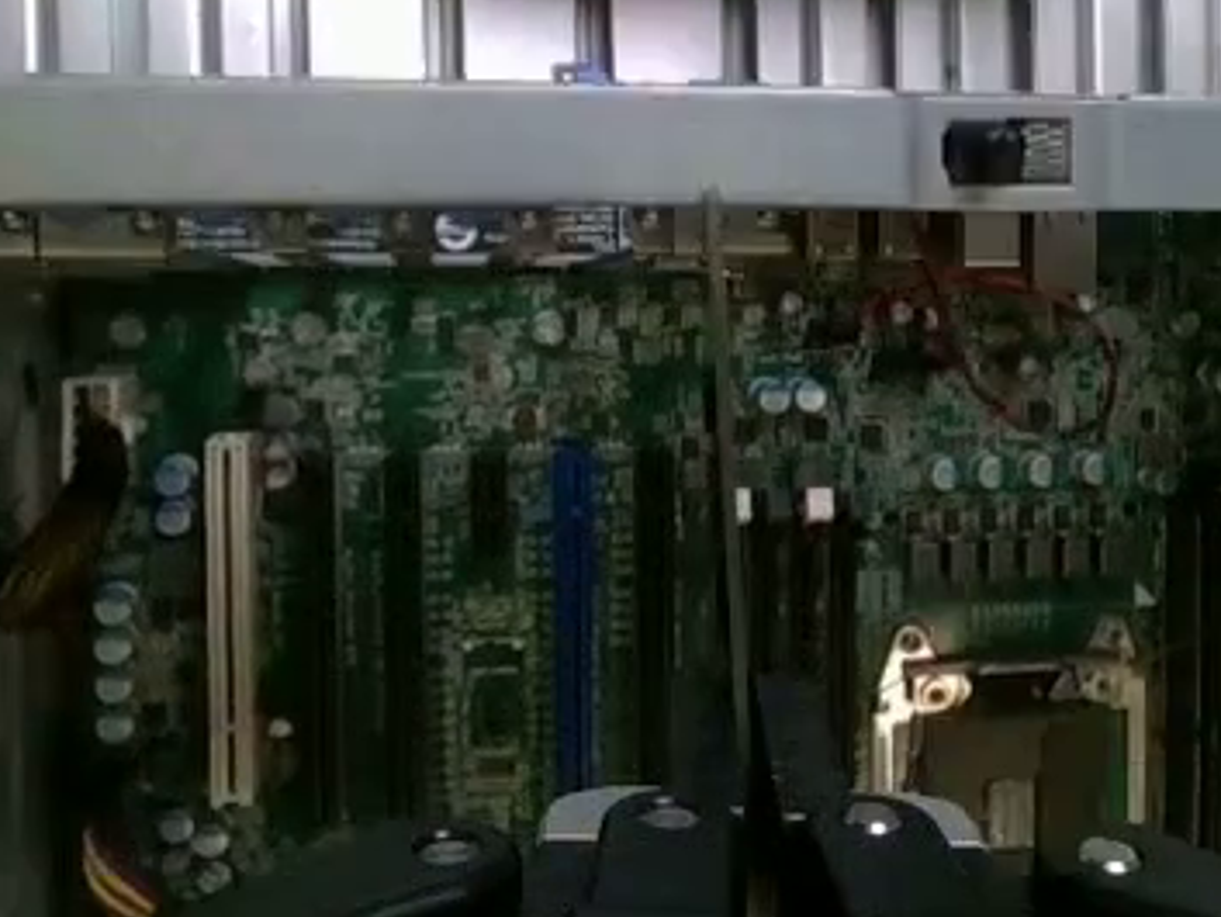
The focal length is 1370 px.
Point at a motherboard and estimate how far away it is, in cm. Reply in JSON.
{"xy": [413, 572], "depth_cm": 33.4}
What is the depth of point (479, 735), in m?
0.341
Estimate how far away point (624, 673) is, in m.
0.346
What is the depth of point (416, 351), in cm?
33.7
